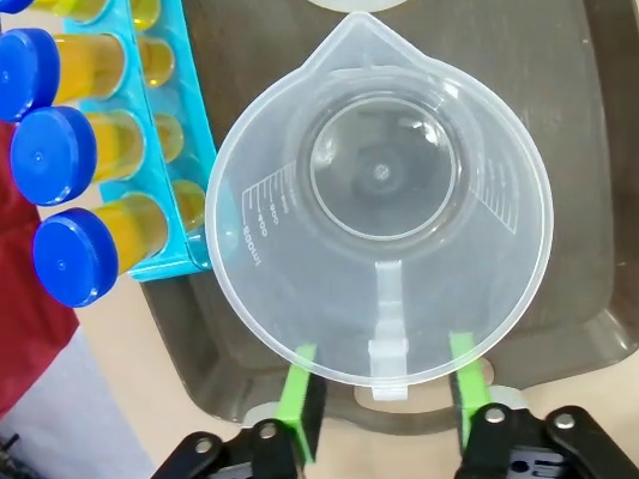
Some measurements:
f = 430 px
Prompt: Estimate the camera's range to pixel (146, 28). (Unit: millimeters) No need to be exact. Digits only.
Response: 188

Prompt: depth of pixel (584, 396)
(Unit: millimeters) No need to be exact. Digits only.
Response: 250

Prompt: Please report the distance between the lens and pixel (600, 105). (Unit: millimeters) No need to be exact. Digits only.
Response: 190

